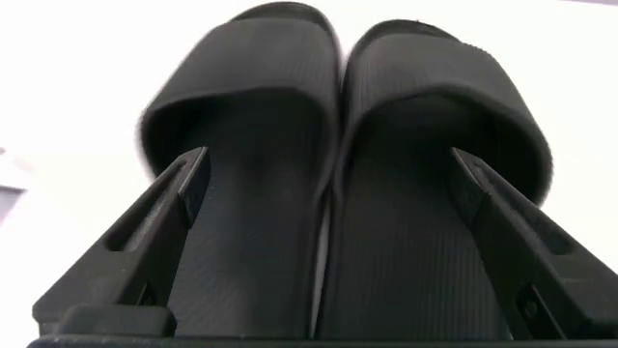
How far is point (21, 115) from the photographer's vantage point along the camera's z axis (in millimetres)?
347

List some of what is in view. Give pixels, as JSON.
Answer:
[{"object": "black slippers", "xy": [334, 117]}]

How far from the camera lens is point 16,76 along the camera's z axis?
0.303 metres

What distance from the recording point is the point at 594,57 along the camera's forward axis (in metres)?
0.227

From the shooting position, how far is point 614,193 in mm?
178

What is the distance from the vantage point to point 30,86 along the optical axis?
1.021 ft

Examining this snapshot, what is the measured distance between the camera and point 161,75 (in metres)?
0.269

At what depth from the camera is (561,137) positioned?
7.86 inches

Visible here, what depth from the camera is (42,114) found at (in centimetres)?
34.1

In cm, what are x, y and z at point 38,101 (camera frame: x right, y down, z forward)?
(-28.2, -7.5, 32.7)
